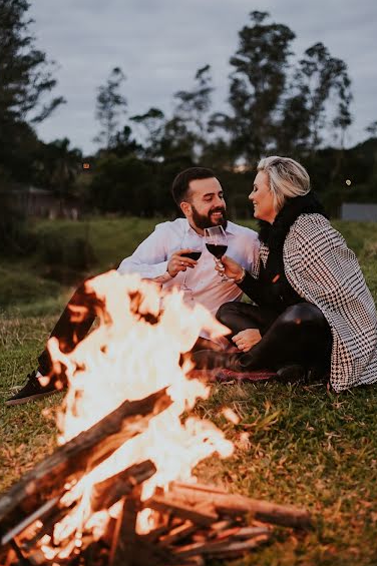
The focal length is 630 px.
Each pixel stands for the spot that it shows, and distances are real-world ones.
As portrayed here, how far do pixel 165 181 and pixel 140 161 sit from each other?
4.44m

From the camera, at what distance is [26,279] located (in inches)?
968

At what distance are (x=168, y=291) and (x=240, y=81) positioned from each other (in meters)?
34.0

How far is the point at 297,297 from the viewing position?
4613 mm

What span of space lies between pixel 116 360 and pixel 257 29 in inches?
1429

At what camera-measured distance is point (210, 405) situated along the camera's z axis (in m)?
4.16

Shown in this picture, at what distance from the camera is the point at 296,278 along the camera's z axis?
4.47 metres

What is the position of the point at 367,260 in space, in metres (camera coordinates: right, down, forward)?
(3.23, -0.40, 11.34)

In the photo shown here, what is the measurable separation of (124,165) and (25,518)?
104 feet

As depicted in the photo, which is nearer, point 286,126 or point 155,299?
point 155,299

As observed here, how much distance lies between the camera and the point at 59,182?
149 ft

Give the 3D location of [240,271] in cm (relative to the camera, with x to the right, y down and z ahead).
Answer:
(39, -8, 474)

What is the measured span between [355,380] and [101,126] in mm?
41121

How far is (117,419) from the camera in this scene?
3.05 m

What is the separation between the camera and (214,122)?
3637 cm

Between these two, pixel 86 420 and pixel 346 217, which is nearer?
pixel 86 420

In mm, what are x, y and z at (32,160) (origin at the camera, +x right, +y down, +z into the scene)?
(-8505, -6673, 34213)

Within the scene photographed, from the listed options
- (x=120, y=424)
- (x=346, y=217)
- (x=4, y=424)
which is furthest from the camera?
(x=346, y=217)

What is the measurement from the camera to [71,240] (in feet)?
94.1

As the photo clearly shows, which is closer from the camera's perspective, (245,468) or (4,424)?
(245,468)

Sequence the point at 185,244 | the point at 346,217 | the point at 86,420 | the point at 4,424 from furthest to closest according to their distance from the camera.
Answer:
1. the point at 346,217
2. the point at 185,244
3. the point at 4,424
4. the point at 86,420

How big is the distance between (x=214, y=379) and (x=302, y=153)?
34.7 meters

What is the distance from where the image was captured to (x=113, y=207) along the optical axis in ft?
109
